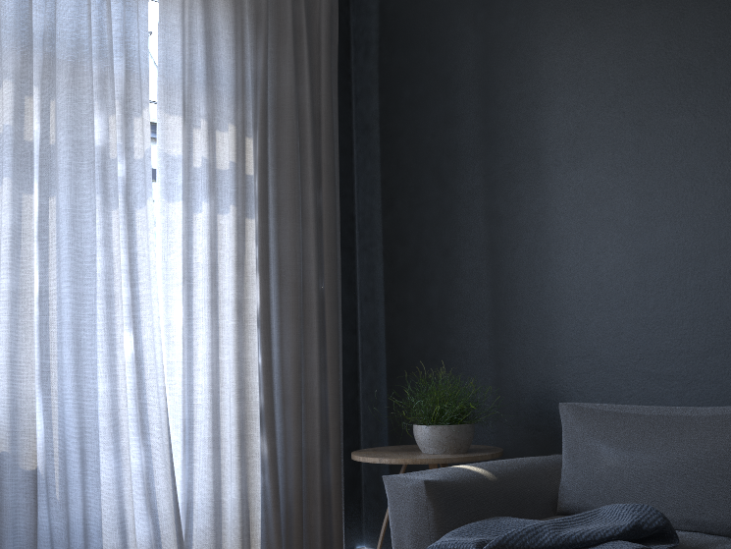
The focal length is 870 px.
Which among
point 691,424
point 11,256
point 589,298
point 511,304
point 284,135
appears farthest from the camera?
point 284,135

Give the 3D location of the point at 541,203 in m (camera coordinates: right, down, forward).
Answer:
(0.71, -0.29, 3.51)

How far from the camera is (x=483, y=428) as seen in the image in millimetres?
3677

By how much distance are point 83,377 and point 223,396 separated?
23.4 inches

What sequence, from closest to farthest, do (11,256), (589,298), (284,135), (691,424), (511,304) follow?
(691,424), (11,256), (589,298), (511,304), (284,135)

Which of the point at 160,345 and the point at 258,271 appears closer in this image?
the point at 160,345

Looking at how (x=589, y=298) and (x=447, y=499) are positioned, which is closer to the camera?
(x=447, y=499)

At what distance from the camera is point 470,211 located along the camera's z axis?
380 centimetres

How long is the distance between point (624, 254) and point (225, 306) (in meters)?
1.59

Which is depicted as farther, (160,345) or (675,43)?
(160,345)

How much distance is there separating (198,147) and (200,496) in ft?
4.59

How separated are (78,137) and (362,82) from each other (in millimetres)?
1626

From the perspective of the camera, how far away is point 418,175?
13.3ft

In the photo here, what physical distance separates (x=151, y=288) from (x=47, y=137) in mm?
667

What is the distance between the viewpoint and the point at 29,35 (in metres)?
3.14

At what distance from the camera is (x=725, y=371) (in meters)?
2.89

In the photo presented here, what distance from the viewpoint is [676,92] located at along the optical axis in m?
3.09

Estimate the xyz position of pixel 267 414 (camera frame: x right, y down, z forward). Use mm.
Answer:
(-411, 589, 3653)

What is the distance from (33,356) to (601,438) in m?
1.95

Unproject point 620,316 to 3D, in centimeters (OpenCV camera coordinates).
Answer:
(95, 16, 321)

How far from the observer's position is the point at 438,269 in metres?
3.93

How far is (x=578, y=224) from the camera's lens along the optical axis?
337cm

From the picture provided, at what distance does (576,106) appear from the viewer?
3.41 meters
